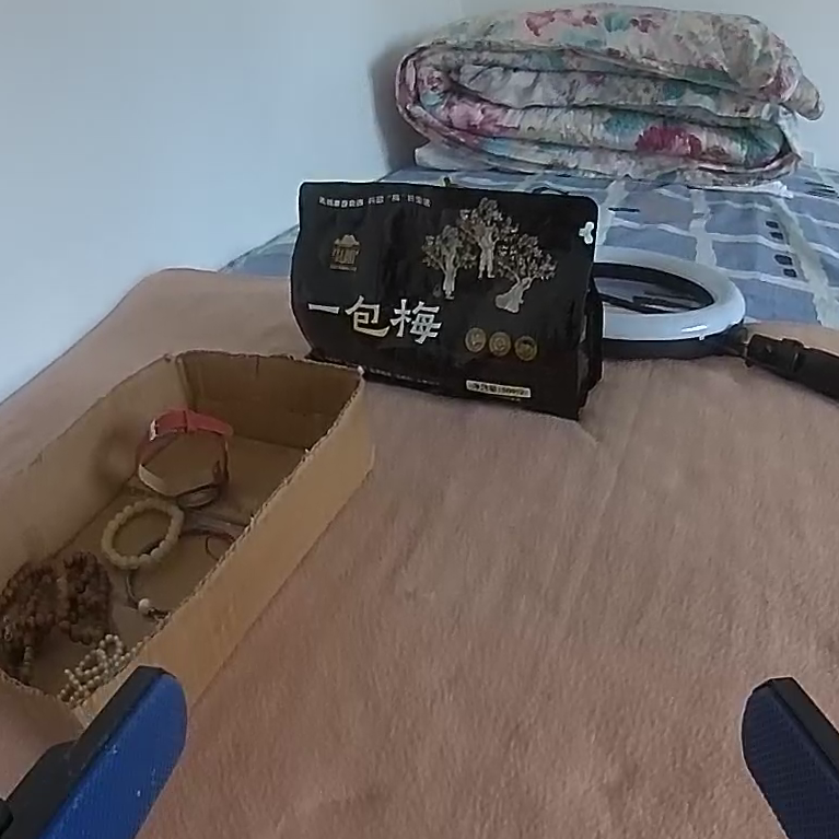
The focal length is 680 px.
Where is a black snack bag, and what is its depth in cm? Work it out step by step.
Pixel: (455, 291)
Opposite edges: (440, 392), (457, 187)
Span in pixels = sqrt((457 - 440)^2 + (392 - 187)^2) = 206 px
Real span: about 14.8 cm
Distance from the camera = focal length * real span / span in pixels = 680 * 14.8 / 206 = 48.9 cm
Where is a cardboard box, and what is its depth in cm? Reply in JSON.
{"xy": [298, 474], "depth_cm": 32.6}
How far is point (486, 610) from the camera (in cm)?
33.1
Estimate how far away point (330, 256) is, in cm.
49.1
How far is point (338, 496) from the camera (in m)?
0.389
